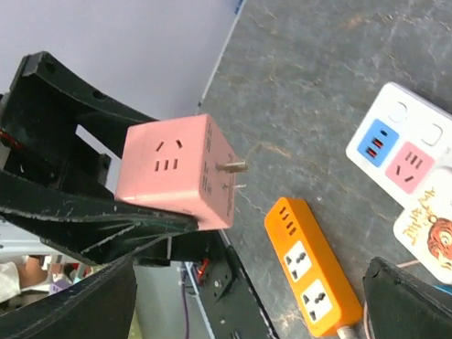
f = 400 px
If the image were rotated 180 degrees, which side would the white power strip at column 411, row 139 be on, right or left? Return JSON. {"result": "left"}
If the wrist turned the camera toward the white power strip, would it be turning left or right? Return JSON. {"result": "right"}
